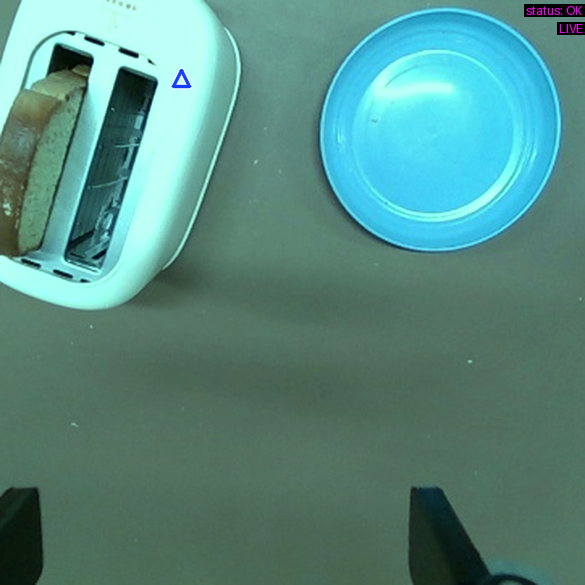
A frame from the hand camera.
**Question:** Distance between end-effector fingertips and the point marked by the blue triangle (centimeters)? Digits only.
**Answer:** 28.2

